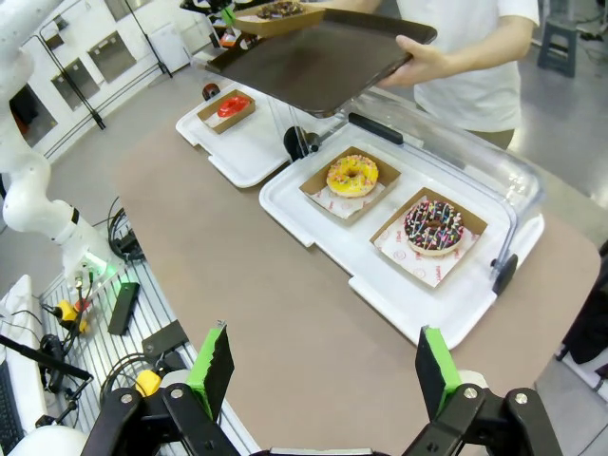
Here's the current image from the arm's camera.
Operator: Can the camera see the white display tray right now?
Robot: yes
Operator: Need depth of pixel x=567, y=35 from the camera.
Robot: Roughly 169.7 centimetres from the viewpoint.
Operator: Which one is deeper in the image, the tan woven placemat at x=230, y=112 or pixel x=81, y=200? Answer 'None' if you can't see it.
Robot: None
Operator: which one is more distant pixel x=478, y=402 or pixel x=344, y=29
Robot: pixel x=344, y=29
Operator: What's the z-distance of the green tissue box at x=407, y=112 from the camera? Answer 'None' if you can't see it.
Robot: None
